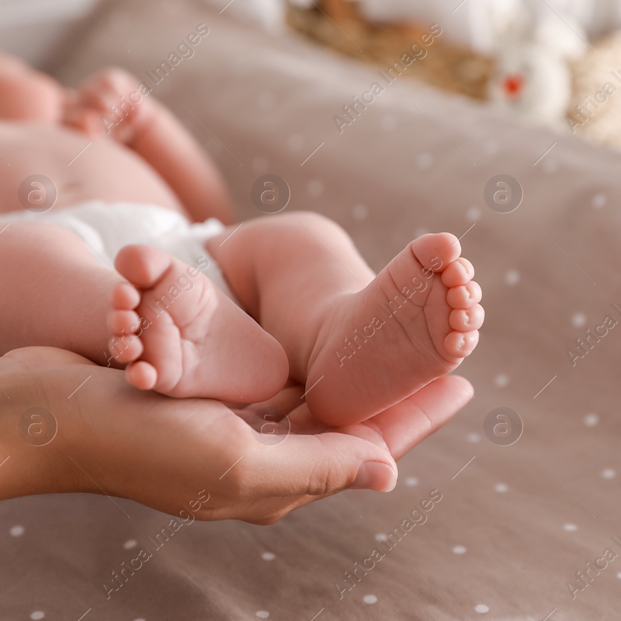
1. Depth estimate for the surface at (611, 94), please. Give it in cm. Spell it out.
one hundred twenty centimetres
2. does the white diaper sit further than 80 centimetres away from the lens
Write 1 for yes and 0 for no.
0
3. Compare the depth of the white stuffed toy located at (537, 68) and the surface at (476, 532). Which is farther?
the white stuffed toy located at (537, 68)
